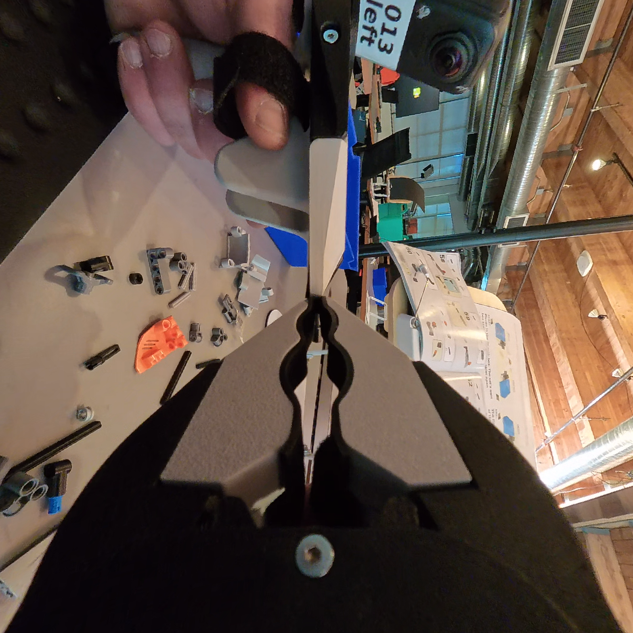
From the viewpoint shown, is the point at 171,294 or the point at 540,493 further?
the point at 171,294

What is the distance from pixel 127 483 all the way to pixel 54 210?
16.8 cm

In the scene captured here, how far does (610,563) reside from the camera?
395.2 cm

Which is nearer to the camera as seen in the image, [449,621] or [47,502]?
[449,621]

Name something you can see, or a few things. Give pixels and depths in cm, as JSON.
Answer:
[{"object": "instruction booklet", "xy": [463, 342], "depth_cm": 40.0}]

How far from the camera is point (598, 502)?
3.397 m

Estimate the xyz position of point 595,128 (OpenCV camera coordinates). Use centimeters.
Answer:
(357.7, -239.2, 426.6)

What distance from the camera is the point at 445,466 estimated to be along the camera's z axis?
6.5cm

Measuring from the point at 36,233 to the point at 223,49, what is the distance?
127mm

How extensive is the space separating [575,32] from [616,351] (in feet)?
11.673

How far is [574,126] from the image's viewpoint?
15.156 feet

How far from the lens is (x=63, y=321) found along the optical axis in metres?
0.169

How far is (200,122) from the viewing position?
0.171 meters

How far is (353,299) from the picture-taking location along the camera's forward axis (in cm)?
265.8

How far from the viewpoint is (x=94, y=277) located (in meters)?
0.178

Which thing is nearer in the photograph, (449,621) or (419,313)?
(449,621)

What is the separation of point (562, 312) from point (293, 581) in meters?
6.052

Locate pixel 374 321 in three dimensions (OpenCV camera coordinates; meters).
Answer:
(0.438, 0.048, 2.431)
